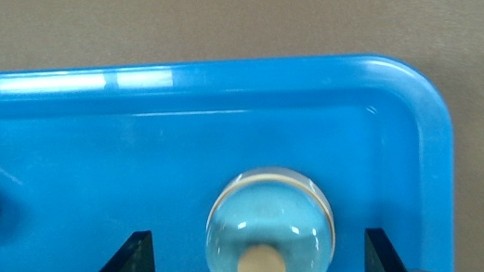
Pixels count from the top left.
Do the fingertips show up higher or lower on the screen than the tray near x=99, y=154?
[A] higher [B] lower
[B] lower
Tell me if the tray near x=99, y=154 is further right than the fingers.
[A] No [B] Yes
[A] No
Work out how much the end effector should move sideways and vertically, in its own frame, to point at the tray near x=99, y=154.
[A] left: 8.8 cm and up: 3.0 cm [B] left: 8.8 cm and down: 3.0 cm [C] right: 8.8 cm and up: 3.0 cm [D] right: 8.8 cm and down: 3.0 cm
[A] left: 8.8 cm and up: 3.0 cm
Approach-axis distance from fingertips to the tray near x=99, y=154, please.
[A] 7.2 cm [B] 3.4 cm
[B] 3.4 cm
